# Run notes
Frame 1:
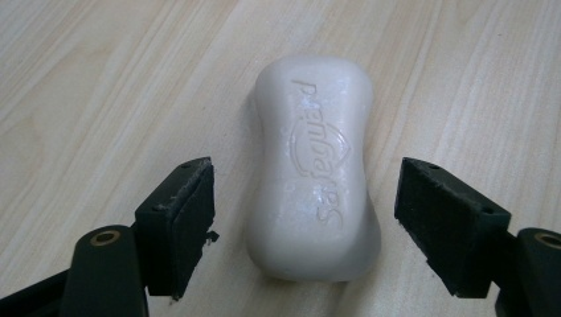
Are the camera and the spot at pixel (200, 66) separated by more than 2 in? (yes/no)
yes
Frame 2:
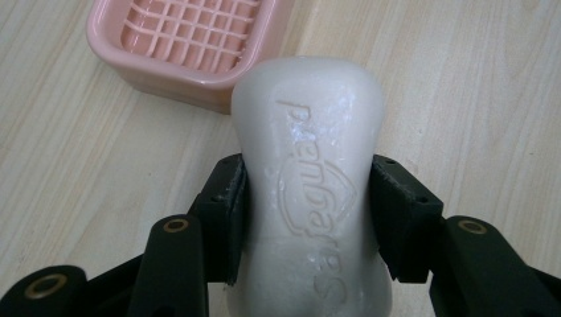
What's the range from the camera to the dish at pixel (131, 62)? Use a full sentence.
Looking through the camera, the dish at pixel (131, 62) is about 5.2 in away.
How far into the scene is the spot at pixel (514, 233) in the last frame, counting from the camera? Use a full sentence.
Looking through the camera, the spot at pixel (514, 233) in the last frame is about 5.8 in away.
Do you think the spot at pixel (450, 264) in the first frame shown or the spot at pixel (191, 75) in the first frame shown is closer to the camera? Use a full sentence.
Between the spot at pixel (191, 75) in the first frame shown and the spot at pixel (450, 264) in the first frame shown, the nearer to the camera turns out to be the spot at pixel (450, 264) in the first frame shown.
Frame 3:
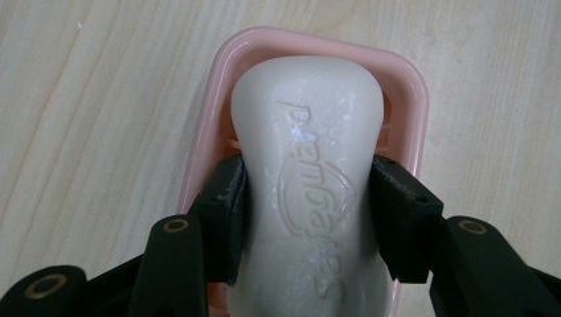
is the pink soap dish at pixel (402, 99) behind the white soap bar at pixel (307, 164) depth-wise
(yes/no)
yes
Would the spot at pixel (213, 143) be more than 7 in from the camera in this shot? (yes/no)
no
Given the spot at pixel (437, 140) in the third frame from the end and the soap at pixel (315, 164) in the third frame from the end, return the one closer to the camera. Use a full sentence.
From the camera's viewpoint, the closer of the spot at pixel (437, 140) in the third frame from the end and the soap at pixel (315, 164) in the third frame from the end is the soap at pixel (315, 164) in the third frame from the end.
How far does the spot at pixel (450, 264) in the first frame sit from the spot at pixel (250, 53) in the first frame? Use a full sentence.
The spot at pixel (250, 53) in the first frame and the spot at pixel (450, 264) in the first frame sit about 5.1 in from each other.
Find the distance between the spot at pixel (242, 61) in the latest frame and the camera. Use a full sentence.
The depth of the spot at pixel (242, 61) in the latest frame is 4.3 in.
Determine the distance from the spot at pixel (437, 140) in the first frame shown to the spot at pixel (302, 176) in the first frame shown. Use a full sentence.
The spot at pixel (302, 176) in the first frame shown lies at a distance from the spot at pixel (437, 140) in the first frame shown of about 3.0 in.
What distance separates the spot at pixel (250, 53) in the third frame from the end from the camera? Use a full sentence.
From where the picture was taken, the spot at pixel (250, 53) in the third frame from the end is about 6.0 in away.
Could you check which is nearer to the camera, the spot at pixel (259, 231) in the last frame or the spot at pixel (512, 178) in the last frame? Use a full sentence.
For the spot at pixel (259, 231) in the last frame versus the spot at pixel (512, 178) in the last frame, closer to the camera is the spot at pixel (259, 231) in the last frame.
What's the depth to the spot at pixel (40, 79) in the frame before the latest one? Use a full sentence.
From where the picture was taken, the spot at pixel (40, 79) in the frame before the latest one is about 6.4 in away.
